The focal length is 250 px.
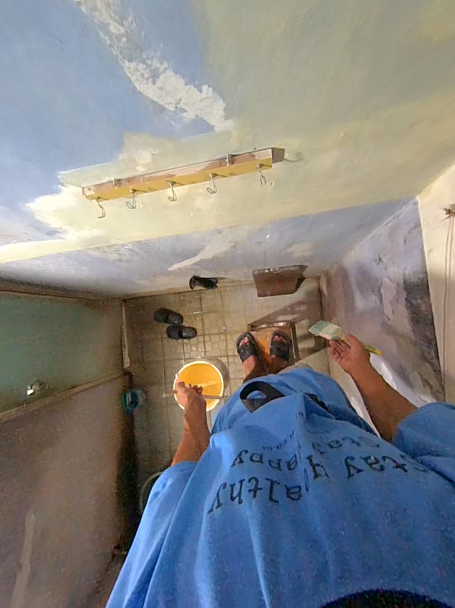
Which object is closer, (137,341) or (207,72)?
(207,72)

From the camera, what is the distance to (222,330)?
2.22 meters

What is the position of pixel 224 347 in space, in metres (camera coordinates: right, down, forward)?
(-0.024, 0.392, 2.223)

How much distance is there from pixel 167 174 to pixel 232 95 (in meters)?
0.19

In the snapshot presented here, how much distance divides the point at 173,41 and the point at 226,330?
201.3 cm

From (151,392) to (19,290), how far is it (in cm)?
136.4

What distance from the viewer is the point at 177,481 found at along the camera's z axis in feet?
1.09

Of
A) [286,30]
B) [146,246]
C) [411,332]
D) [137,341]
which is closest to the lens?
[286,30]

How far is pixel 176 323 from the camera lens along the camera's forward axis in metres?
2.25

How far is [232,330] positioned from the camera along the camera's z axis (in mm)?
2192

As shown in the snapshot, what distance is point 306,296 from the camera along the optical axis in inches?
81.11

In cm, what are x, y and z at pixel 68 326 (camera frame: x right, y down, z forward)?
(-118.1, 16.6, 182.4)

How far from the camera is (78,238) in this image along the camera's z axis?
80.7cm

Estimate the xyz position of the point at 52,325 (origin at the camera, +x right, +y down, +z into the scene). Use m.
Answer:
(-1.221, 0.148, 1.711)

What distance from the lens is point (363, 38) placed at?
294 millimetres

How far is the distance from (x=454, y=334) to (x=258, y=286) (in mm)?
1551

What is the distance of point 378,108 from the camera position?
38.5cm

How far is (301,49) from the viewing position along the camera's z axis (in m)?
0.29

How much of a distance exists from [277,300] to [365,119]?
1769mm

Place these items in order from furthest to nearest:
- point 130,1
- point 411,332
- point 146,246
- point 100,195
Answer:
point 146,246 > point 411,332 > point 100,195 > point 130,1

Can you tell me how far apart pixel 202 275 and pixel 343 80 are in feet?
4.12

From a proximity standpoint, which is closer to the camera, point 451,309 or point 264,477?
point 264,477

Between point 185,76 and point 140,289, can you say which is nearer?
point 185,76
